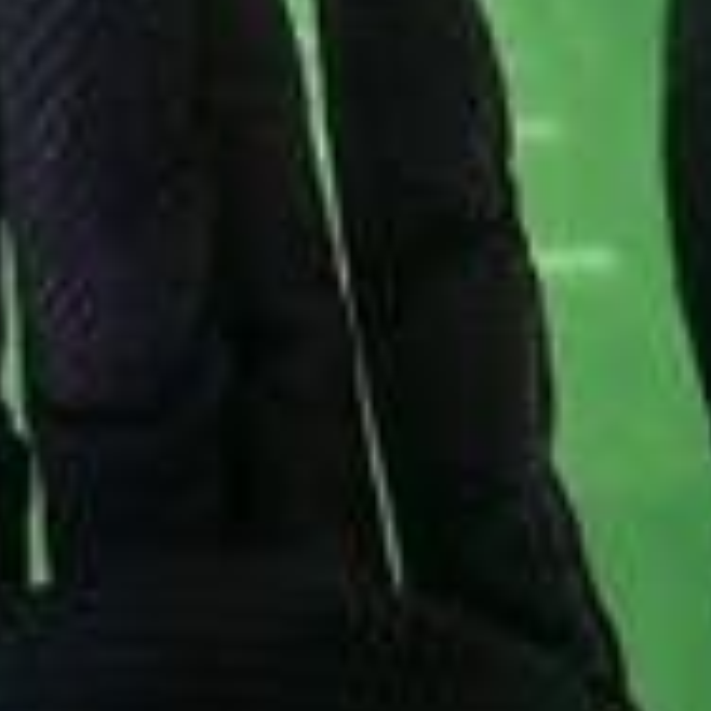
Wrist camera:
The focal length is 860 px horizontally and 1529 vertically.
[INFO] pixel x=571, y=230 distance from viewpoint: 1.19 meters
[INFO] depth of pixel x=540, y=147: 1.18 meters
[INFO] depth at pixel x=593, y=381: 1.23 meters
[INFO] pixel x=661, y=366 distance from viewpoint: 1.22 meters
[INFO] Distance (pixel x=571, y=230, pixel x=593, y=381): 0.12 meters
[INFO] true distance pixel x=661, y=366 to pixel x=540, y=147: 0.23 meters
